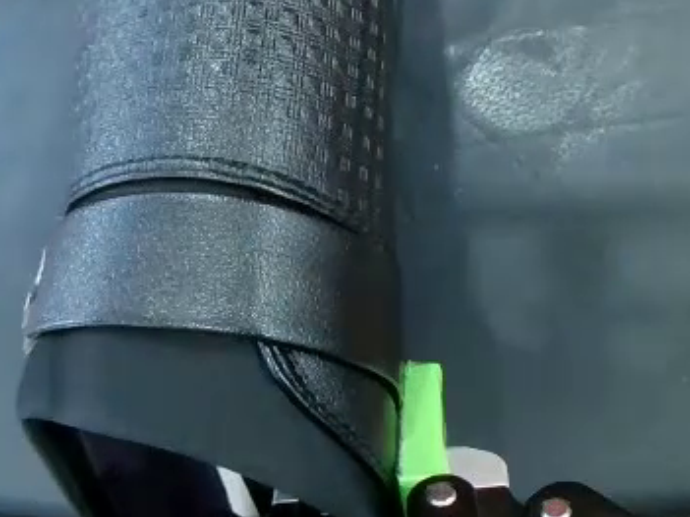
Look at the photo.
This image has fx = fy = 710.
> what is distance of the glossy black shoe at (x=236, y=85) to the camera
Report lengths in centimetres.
The glossy black shoe at (x=236, y=85) sits about 11.6 cm away.
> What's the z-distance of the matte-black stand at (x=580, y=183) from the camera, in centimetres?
Its depth is about 22.1 cm.
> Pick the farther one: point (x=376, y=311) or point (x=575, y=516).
Point (x=376, y=311) lies farther out.
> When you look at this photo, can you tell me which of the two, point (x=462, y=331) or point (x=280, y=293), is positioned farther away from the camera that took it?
Looks like point (x=462, y=331).
